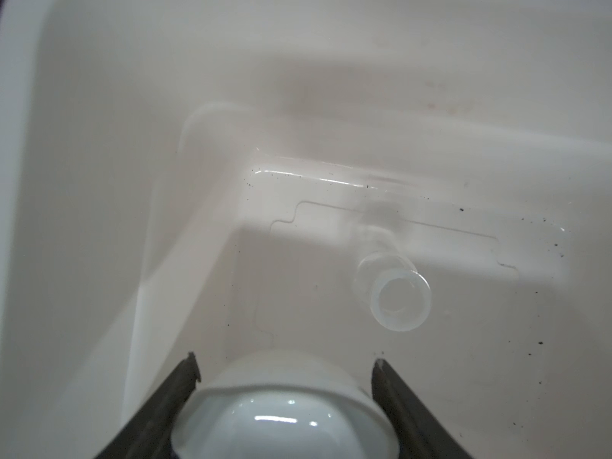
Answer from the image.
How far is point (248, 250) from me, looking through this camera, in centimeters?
It's 23.3 centimeters away.
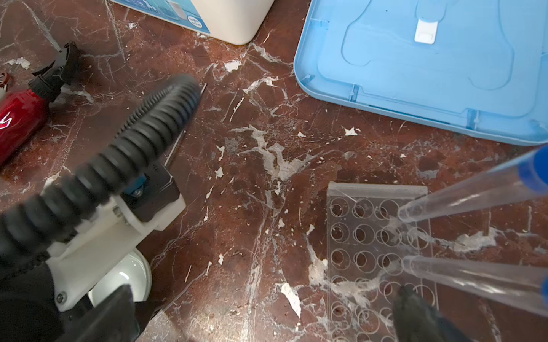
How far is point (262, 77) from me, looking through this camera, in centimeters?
It's 29.2 centimeters away.
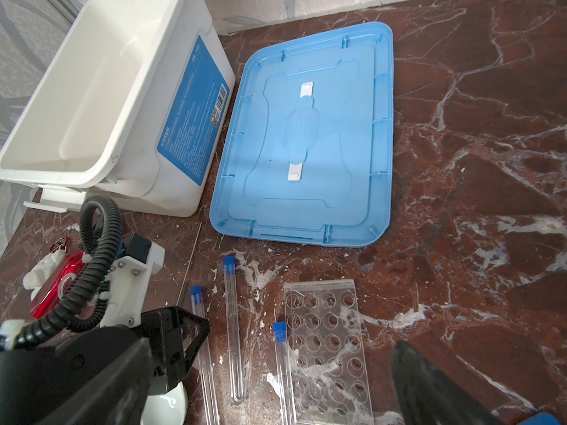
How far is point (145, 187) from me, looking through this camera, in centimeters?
It's 28.1 centimeters away.
